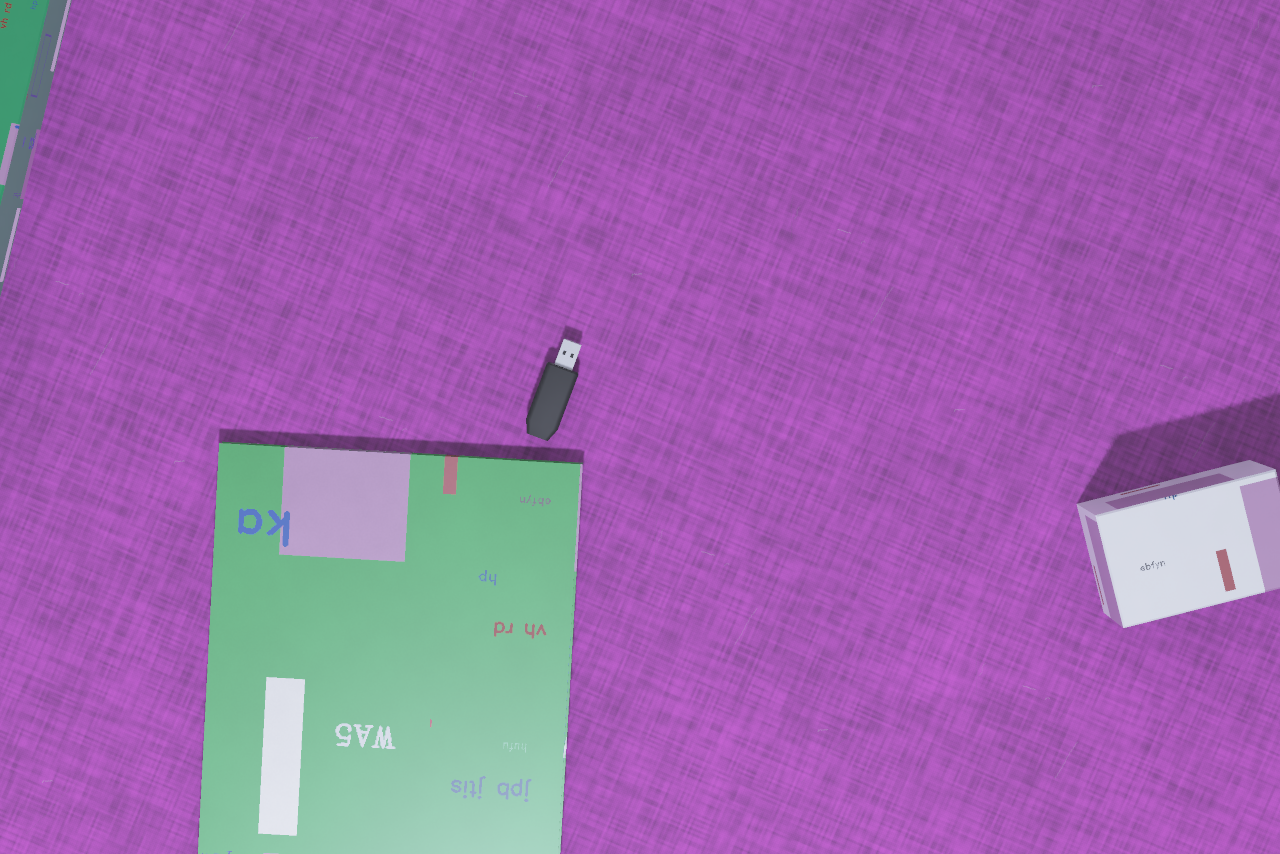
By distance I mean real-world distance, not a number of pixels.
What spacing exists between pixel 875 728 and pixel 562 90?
0.308m

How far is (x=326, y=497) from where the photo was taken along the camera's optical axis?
1432 millimetres

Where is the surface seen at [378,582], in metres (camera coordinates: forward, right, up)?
(1.434, -0.113, -0.067)

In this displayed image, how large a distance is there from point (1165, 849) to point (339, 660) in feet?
1.209

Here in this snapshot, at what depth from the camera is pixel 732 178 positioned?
1436 millimetres

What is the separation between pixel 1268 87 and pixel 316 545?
0.455m

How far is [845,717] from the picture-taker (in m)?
1.449

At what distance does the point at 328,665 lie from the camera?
56.54 inches

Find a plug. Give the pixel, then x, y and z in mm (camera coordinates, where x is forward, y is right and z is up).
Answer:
(553,393), at (1428, -37, 14)

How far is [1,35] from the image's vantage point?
4.533ft

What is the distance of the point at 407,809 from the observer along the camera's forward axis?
1440 mm

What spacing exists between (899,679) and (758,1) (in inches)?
11.79

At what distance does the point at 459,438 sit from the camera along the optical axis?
144.2 cm

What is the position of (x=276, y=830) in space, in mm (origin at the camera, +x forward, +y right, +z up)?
(1440, -157, -174)

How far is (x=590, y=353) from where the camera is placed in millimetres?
1440
